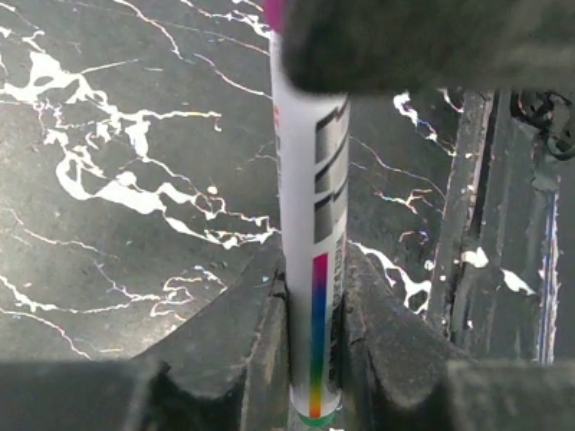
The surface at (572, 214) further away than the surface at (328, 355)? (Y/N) Y
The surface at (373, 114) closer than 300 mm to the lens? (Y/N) N
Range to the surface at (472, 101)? ~443 mm
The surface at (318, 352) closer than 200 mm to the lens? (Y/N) Y
